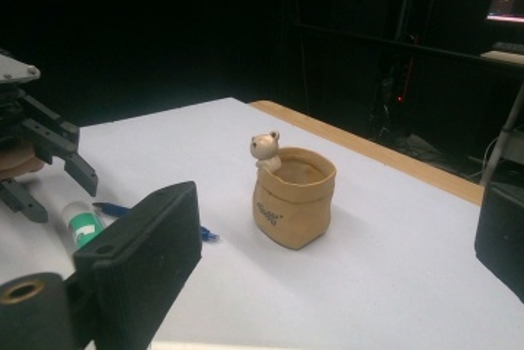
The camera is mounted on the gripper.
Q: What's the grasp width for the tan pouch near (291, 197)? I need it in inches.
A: About 3.1 in.
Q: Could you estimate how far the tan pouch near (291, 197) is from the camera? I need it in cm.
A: About 28.2 cm.
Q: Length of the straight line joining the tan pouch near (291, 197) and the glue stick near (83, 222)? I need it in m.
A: About 0.193 m.
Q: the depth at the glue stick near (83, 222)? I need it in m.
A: About 0.289 m.
